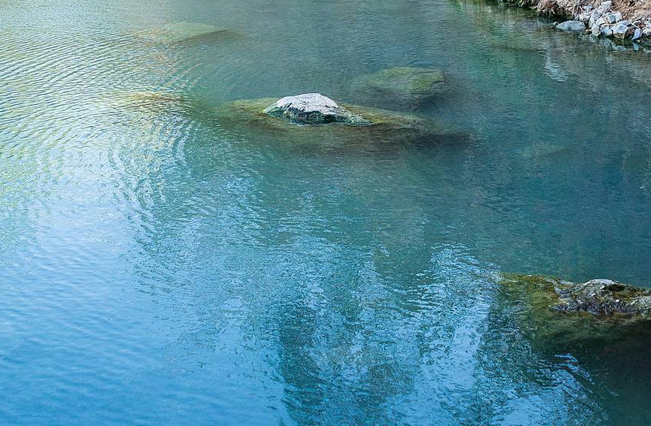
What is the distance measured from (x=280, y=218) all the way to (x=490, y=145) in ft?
3.58

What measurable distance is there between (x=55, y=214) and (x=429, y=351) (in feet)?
5.13

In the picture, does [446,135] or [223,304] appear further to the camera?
[446,135]

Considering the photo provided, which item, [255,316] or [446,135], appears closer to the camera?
[255,316]

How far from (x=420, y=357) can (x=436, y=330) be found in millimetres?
145

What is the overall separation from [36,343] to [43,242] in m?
0.67

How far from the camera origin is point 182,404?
2.74 m

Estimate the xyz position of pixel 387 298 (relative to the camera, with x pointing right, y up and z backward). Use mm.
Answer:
(180, -242, -3207)

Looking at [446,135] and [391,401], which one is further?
[446,135]

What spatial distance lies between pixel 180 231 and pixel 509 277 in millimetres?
1115

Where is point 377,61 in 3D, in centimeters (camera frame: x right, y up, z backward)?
(27, 78, -556)

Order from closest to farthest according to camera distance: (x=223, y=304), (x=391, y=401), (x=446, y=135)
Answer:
(x=391, y=401) < (x=223, y=304) < (x=446, y=135)

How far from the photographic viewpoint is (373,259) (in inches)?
136

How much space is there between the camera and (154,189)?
402 cm

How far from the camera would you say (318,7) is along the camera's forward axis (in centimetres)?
686

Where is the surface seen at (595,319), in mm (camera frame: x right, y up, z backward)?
(719, -281, -2938)

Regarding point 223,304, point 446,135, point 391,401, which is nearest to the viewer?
point 391,401

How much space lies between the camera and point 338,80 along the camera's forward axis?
523 cm

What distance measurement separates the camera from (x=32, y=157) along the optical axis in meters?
4.36

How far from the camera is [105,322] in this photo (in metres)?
3.13

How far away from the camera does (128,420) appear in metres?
2.69

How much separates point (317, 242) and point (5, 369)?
108 cm

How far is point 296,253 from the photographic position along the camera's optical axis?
3494 millimetres
